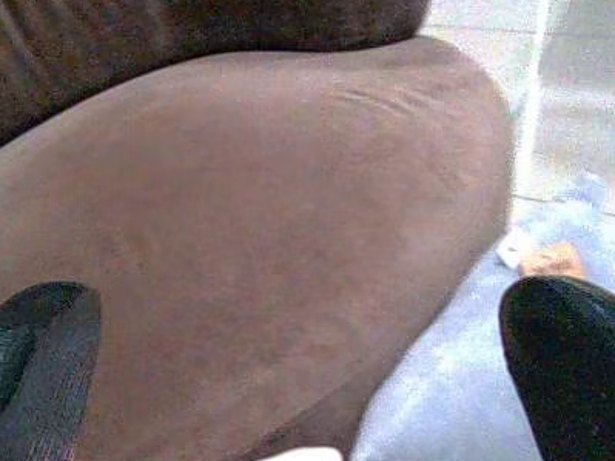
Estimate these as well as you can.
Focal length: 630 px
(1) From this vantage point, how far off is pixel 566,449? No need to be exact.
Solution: 9cm.
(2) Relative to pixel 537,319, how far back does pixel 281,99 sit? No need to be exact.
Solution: 55cm.
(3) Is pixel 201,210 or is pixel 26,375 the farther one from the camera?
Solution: Pixel 201,210.
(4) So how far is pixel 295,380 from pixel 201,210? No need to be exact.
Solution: 17cm.
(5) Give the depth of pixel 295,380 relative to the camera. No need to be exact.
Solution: 44cm.
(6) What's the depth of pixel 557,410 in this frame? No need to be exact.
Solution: 9cm.
